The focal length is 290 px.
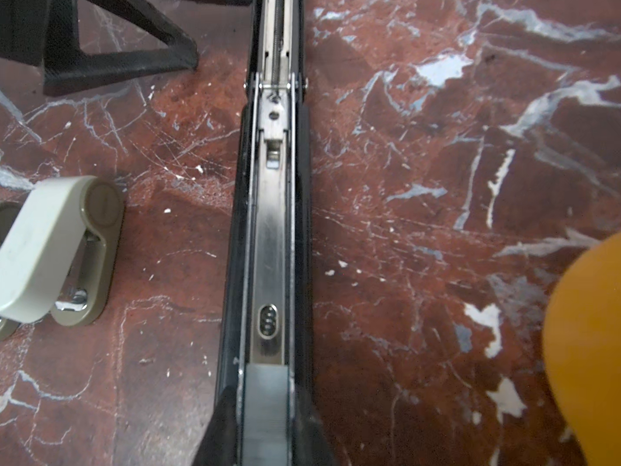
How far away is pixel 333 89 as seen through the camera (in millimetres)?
148

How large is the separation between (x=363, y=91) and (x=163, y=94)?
0.111 m

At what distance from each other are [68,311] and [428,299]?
15.6cm

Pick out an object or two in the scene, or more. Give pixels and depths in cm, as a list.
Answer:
- small cream stapler (46, 244): 10.1 cm
- grey staple strip (267, 404): 8.0 cm

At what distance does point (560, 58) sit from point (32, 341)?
0.879 ft

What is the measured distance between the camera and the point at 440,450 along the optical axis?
10.7 centimetres

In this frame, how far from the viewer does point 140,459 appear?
11.1 centimetres

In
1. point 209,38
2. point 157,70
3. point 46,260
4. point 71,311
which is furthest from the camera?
point 209,38

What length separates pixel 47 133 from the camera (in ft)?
0.533

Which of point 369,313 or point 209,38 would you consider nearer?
point 369,313

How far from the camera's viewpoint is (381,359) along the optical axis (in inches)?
4.52

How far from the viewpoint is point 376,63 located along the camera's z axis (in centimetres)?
14.9

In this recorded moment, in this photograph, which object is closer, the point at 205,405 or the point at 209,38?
the point at 205,405

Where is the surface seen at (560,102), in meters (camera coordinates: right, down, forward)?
(0.096, -0.048, 0.135)

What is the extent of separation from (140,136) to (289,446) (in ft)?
0.520

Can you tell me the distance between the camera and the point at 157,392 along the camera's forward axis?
11.7cm

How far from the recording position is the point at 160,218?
0.139 m

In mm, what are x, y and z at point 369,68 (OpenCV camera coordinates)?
(27, -74, 148)
